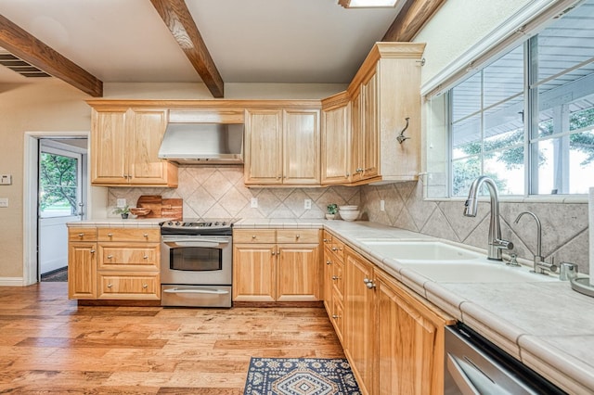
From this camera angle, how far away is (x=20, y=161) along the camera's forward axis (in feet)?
12.3

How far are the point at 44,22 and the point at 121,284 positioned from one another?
248 cm

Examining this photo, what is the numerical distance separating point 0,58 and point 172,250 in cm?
278

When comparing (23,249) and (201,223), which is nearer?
(201,223)

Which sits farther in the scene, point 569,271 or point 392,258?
point 392,258

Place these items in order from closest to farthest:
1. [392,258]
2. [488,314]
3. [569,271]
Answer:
[488,314]
[569,271]
[392,258]

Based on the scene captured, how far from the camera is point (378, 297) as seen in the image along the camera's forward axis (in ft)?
4.38

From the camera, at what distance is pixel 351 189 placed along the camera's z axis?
3666mm

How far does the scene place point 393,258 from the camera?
4.28 ft

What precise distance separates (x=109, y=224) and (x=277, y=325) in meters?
2.01

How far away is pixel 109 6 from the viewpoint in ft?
7.45

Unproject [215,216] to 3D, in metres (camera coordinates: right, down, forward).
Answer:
(-1.01, 0.24, 3.62)

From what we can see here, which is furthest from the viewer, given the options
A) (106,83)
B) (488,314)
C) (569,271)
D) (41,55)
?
(106,83)

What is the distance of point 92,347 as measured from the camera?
87.9 inches

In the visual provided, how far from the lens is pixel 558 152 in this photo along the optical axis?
124 cm

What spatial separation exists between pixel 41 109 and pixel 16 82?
1.53 ft

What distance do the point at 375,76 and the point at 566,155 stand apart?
1.42 metres

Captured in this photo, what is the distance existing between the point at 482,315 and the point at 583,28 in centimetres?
128

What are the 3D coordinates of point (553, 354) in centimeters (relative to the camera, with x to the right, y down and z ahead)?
(44, 27, 50)

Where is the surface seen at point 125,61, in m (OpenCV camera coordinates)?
(-1.86, -1.48, 3.15)

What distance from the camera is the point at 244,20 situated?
242 centimetres

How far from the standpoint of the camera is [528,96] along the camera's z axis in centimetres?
135

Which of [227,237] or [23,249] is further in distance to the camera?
[23,249]
